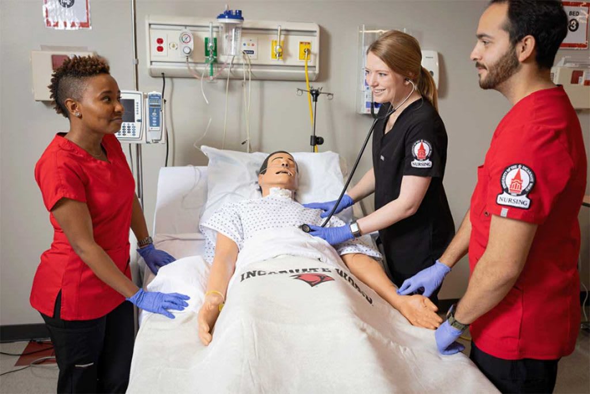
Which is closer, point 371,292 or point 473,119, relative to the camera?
point 371,292

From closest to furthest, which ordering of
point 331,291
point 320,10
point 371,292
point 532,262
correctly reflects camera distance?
1. point 532,262
2. point 331,291
3. point 371,292
4. point 320,10

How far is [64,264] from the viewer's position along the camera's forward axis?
1.54 m

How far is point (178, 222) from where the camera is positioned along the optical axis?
2.22 m

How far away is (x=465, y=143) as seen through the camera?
2.84 meters

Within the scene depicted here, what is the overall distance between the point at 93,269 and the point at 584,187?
1.35m

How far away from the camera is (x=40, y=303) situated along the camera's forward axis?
5.14 feet

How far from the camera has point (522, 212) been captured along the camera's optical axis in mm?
1020

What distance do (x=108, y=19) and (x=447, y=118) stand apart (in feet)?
6.12

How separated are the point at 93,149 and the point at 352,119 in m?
1.50

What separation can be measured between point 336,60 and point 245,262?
1.38 m

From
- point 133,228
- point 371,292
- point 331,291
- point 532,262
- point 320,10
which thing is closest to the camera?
point 532,262

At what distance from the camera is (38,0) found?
2328 millimetres

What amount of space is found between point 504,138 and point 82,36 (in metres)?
2.09

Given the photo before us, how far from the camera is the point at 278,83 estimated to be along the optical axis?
2.58 meters

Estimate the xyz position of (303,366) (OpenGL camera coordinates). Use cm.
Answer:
(2, -39, -115)

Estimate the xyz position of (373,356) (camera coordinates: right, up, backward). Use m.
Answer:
(0.18, -0.37, -1.13)

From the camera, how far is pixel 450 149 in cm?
284

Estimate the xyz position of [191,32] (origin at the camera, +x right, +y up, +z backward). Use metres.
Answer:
(-0.50, 0.79, -2.38)

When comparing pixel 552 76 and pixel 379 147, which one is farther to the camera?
pixel 552 76

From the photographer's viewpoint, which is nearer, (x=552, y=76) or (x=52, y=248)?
(x=52, y=248)

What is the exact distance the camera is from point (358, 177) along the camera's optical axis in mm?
2764

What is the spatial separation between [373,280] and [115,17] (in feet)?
5.79
